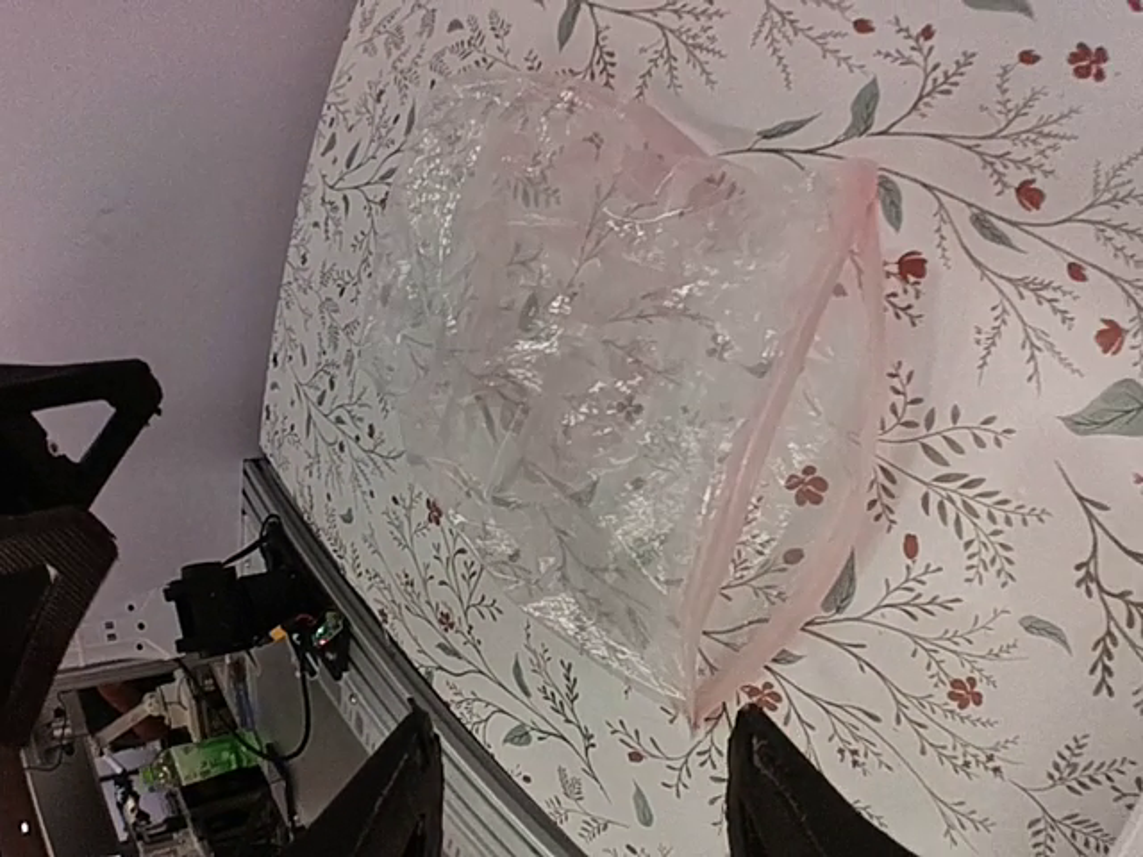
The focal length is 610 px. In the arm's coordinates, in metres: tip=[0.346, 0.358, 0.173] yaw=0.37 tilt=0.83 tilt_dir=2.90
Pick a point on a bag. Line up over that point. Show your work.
Bag: at (625, 334)
Where the gripper would land: (859, 554)
Gap right in the picture: about -0.109 m
Gap up in the picture: about 0.094 m
Picture right, in the arm's axes = (cos(yaw), sin(yaw)) = (cos(0.37), sin(0.37)) = (0.932, 0.362)
Picture up, in the arm's axes = (-sin(yaw), cos(yaw)) = (-0.362, 0.932)
Move = gap right * picture right + gap up * picture up = -0.109 * (0.932, 0.362) + 0.094 * (-0.362, 0.932) = (-0.136, 0.048) m
Goal = tip + move = (0.346, 0.358) + (-0.136, 0.048) = (0.210, 0.406) m
Length of the move = sqrt((-0.136)^2 + 0.048^2) = 0.144 m
Lined up before moving (within 0.02 m)? 0.144 >= 0.02, so no
